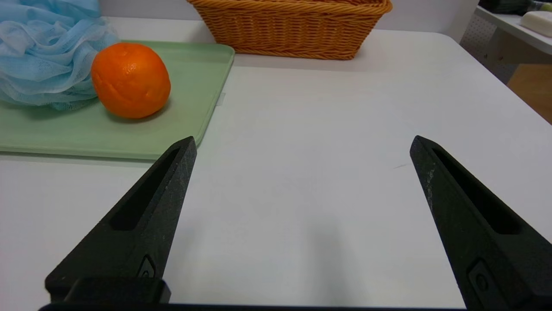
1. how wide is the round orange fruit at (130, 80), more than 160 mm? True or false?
false
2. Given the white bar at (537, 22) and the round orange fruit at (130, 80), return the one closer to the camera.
the round orange fruit
